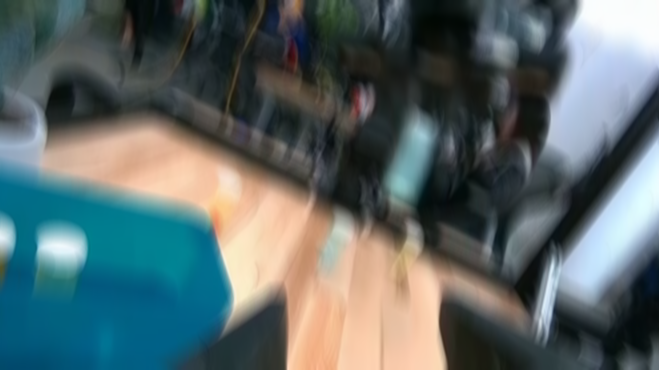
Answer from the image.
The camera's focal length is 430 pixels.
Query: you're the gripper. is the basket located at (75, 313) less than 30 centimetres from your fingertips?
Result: Yes.
